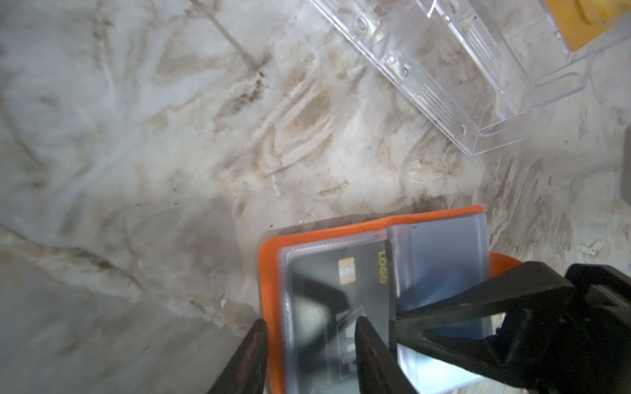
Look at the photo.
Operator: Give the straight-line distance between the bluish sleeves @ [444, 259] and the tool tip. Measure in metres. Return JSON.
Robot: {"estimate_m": 0.089}
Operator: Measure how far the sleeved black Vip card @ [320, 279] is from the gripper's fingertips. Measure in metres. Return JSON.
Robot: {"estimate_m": 0.022}
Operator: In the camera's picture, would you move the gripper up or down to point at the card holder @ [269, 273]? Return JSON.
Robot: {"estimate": "up"}
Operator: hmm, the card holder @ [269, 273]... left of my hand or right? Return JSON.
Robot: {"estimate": "left"}
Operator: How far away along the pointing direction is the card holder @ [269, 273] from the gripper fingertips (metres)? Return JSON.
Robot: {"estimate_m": 0.013}
